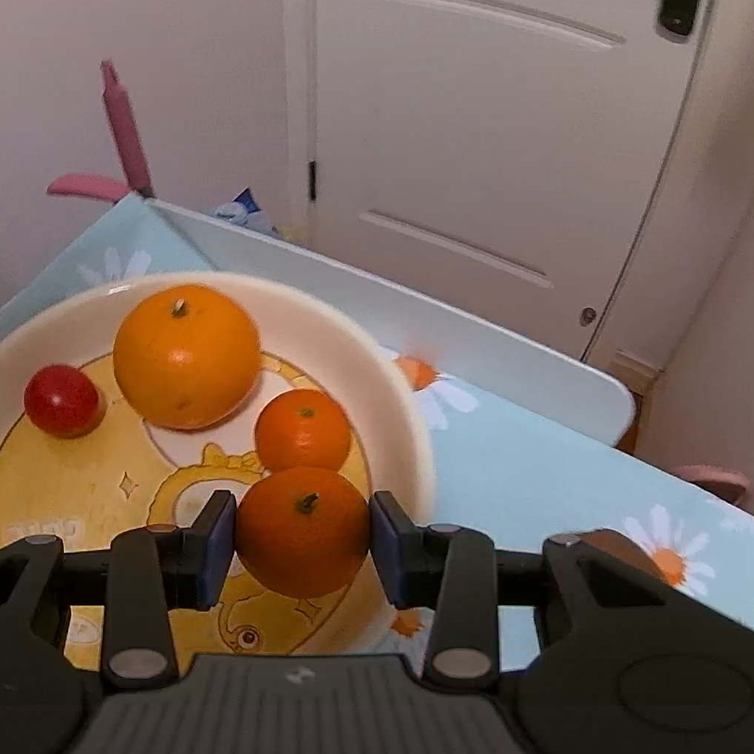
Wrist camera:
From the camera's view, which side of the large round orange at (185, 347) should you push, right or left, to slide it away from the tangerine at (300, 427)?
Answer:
right
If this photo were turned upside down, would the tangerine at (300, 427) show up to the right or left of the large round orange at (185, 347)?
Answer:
left
